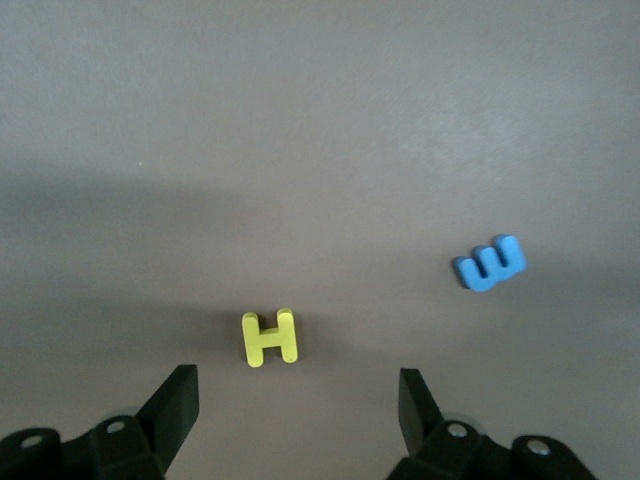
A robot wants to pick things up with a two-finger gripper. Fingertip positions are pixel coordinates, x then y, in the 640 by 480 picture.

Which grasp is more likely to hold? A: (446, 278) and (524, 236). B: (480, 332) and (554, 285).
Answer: A

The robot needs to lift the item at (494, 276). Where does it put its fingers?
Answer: [[450, 288], [527, 238]]

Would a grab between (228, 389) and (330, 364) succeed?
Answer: No

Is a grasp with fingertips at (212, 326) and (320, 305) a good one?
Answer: Yes

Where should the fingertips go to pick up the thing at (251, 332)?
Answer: [[227, 342], [313, 329]]

